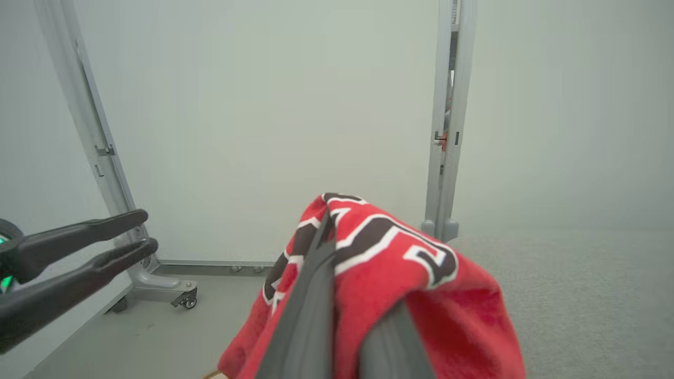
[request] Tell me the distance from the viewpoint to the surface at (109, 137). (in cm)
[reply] roughly 76.2 cm
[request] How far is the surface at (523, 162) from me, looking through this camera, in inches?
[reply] roughly 26.9 in
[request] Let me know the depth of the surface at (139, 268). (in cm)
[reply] roughly 79.5 cm
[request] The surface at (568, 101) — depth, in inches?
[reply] roughly 24.4 in
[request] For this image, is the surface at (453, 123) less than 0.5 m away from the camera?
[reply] no
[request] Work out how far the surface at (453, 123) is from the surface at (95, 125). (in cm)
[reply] roughly 100.4 cm
